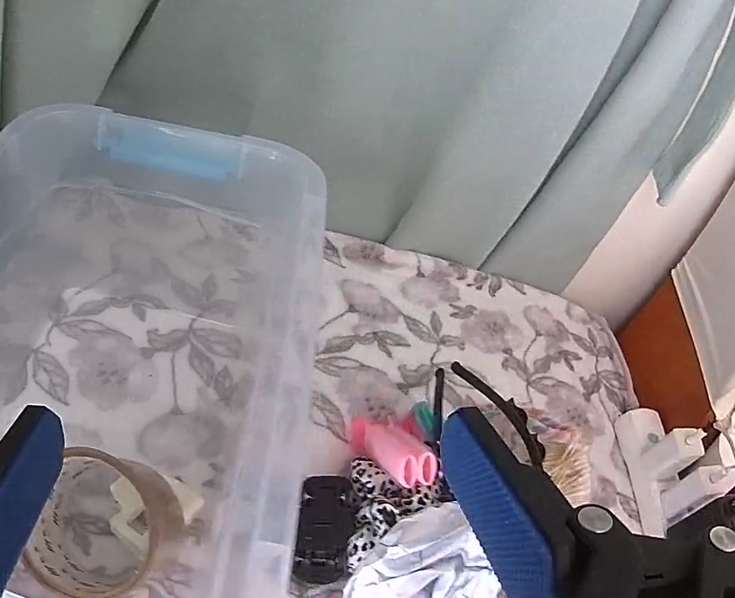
1. Tell me the distance between the camera and the surface at x=14, y=60.
Approx. 28.9 cm
2. Tell me the distance between the camera and the surface at x=299, y=363.
Approx. 21.9 cm
3. Tell me the distance between the camera and the surface at x=656, y=352.
Approx. 53.4 cm
4. Tell me the distance between the camera and the surface at x=54, y=55.
Approx. 30.7 cm
5. Tell me the distance between the camera and the surface at x=177, y=571.
Approx. 27.6 cm
6. Tell me the distance between the camera and the surface at x=47, y=552.
Approx. 23.3 cm
7. What's the camera's distance to the surface at x=15, y=527?
Approx. 7.1 cm
8. What is the true 3D distance from the surface at x=15, y=527 to the surface at x=14, y=60?
Approx. 36.7 cm
